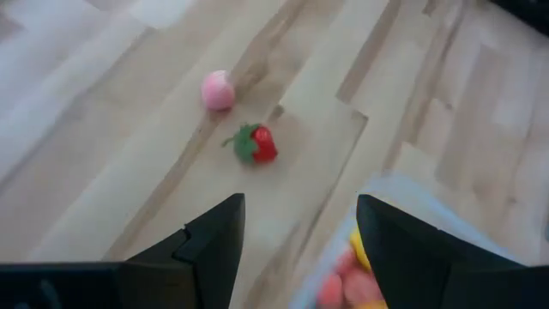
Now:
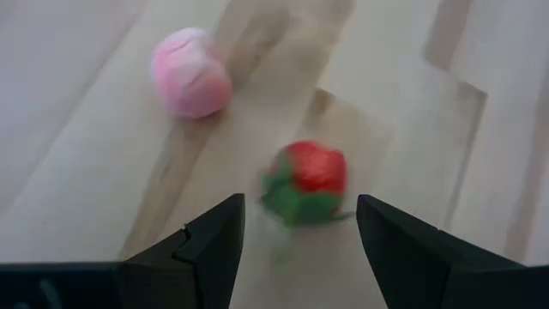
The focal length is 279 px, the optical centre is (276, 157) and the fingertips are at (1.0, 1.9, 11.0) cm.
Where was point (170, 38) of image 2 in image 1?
[212, 73]
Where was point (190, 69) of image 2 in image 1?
[218, 86]
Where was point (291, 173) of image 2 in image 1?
[251, 133]
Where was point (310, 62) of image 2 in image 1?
[276, 91]
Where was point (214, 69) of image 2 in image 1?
[228, 88]
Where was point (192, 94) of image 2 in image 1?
[218, 98]
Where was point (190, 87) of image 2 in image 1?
[217, 94]
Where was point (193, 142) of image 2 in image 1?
[213, 122]
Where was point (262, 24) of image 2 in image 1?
[255, 69]
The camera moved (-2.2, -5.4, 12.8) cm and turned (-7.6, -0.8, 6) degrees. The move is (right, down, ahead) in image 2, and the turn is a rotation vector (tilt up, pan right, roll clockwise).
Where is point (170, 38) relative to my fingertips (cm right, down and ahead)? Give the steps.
In image 1: (212, 73)
Lens distortion: small
Corrected for the turn = (212, 73) rotated by (7.6, 0.8, -6) degrees = (202, 39)
Disparity in x = 202 − 170 = 32 px
Pixels from centre = 202 − 276 = -74 px
Depth = (focal length × move right − pixels from centre × move ahead) / disparity = (279 × (-2.2) − (-74) × 12.8) / 32 = (-613.8 − (-947.2)) / 32 = 333.4 / 32 = 10.4 cm
Right of the camera = (x − centre x) × depth / focal length = (170 − 276) × 10.4 / 279 = -4.0 cm
Down from the camera = (y − centre y) × depth / focal length = (38 − 157) × 10.4 / 279 = -4.4 cm
Offset = (right, down, depth) − fingertips = (-4.0, -4.4, 10.4) − (1.0, 1.9, 11.0) = (-5.0, -6.3, -0.6) cm
Would the fingertips close on that exact spot? no
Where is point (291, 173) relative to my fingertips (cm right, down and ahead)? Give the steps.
In image 1: (251, 133)
Lens distortion: small
Corrected for the turn = (251, 133) rotated by (7.6, 0.8, -6) degrees = (250, 98)
Disparity in y = 98 − 173 = -75 px
Pixels from centre = 98 − 157 = -59 px
Depth = (focal length × move down − pixels from centre × move ahead) / disparity = (279 × (-5.4) − (-59) × 12.8) / (-75) = (-1506.6 − (-755.2)) / (-75) = -751.4 / (-75) = 10.0 cm
Right of the camera = (x − centre x) × depth / focal length = (291 − 276) × 10.0 / 279 = 0.5 cm
Down from the camera = (y − centre y) × depth / focal length = (173 − 157) × 10.0 / 279 = 0.6 cm
Offset = (right, down, depth) − fingertips = (0.5, 0.6, 10.0) − (1.0, 1.9, 11.0) = (-0.5, -1.3, -1.0) cm
Would the fingertips close on that exact spot? maybe
